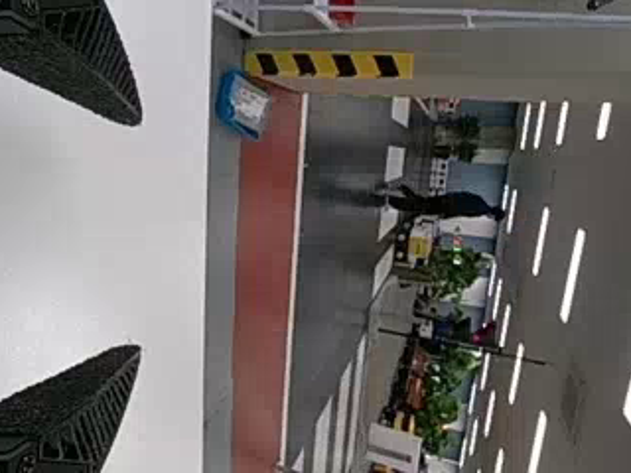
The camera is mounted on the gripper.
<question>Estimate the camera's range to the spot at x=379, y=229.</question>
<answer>6.56 meters.</answer>
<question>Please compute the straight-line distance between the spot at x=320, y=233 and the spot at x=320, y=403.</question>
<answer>1.93 meters.</answer>
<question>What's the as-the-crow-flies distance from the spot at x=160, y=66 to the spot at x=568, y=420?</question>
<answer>6.13 meters.</answer>
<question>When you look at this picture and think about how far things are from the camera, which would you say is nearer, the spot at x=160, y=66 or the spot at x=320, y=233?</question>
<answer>The spot at x=160, y=66.</answer>
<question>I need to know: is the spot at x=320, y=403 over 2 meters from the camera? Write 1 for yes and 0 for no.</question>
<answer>1</answer>
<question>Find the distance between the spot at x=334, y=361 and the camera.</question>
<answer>4.84 meters.</answer>
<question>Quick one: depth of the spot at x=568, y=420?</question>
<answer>5.06 meters.</answer>
